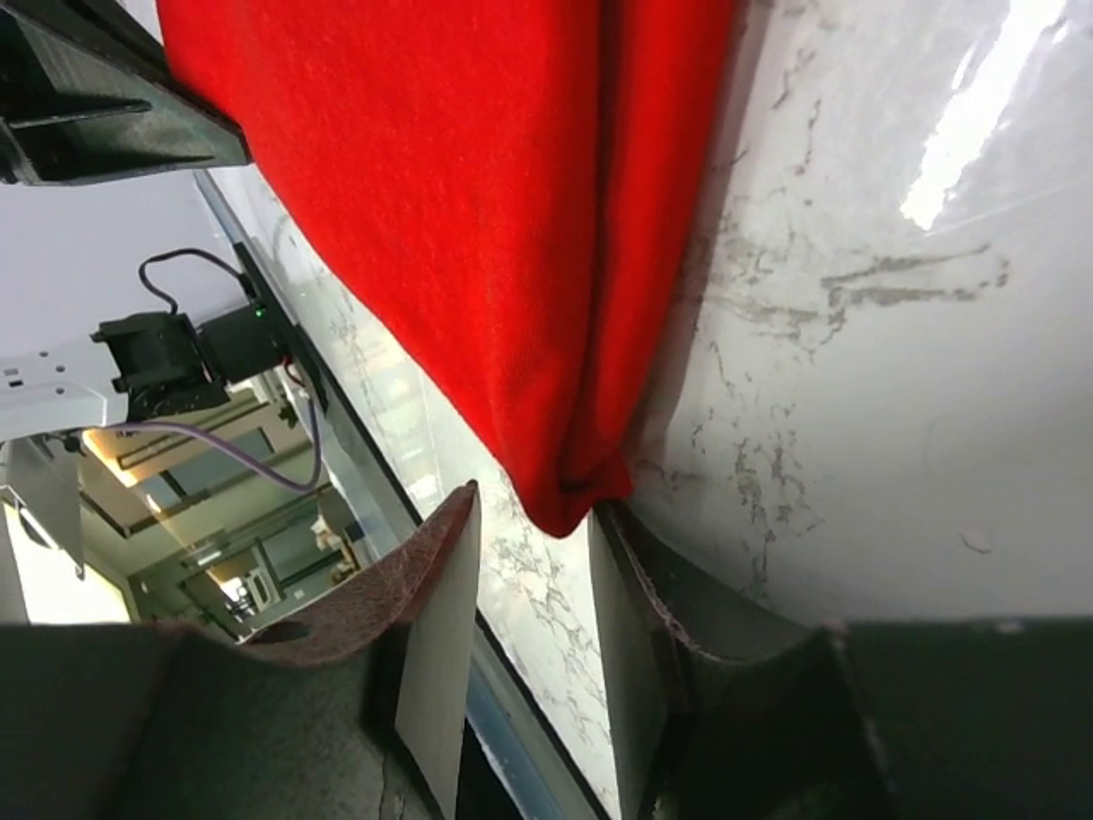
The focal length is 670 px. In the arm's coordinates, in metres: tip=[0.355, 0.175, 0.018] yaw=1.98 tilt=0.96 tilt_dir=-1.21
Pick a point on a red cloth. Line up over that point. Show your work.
Red cloth: at (487, 161)
Where the gripper would land: (580, 478)
Offset right in the picture ≈ -0.010 m
Offset up in the picture ≈ 0.076 m
Picture right, in the arm's axes = (cos(yaw), sin(yaw)) = (cos(1.98), sin(1.98)) = (-0.398, 0.917)
Picture up, in the arm's axes = (-sin(yaw), cos(yaw)) = (-0.917, -0.398)
Move = offset right × picture right + offset up × picture up = -0.010 × (-0.398, 0.917) + 0.076 × (-0.917, -0.398) = (-0.066, -0.039) m
New position = tip + move = (0.355, 0.175) + (-0.066, -0.039) = (0.289, 0.136) m
Length of the move = √((-0.066)² + (-0.039)²) = 0.077 m
Already lined up (within 0.02 m)? 0.077 ≥ 0.02, so no
